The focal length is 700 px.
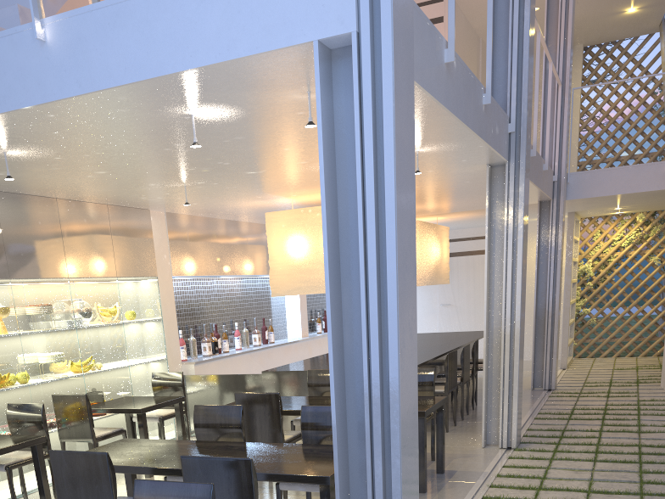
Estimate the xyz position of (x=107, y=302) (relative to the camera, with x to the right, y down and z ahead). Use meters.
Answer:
(-1.10, 0.24, 3.51)

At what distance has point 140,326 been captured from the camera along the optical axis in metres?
3.72

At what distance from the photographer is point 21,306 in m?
2.99

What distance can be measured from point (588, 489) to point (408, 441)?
1299 mm

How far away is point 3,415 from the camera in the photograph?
2782 millimetres

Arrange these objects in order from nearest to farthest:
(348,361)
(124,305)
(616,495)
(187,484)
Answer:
(187,484)
(348,361)
(616,495)
(124,305)

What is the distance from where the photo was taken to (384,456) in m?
1.53

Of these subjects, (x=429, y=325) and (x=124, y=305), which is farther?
(x=429, y=325)

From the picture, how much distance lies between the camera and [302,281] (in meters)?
3.82

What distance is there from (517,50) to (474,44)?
3067 millimetres

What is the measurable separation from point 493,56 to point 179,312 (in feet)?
6.95

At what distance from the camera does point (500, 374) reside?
131 inches

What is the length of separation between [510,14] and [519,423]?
1650mm

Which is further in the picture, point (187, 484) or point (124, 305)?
point (124, 305)

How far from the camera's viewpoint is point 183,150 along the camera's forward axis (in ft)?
8.28

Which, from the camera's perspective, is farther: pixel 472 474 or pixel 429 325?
pixel 429 325

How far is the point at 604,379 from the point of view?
17.4ft

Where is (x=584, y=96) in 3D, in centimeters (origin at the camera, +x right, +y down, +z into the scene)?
(214, -119, 698)

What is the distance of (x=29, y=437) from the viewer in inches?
96.4

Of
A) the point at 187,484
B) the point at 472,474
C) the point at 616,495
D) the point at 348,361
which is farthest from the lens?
the point at 472,474

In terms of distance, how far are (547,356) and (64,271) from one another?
10.6 ft

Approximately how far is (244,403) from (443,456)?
0.86m

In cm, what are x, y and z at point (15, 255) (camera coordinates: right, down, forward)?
(-131, 2, 302)
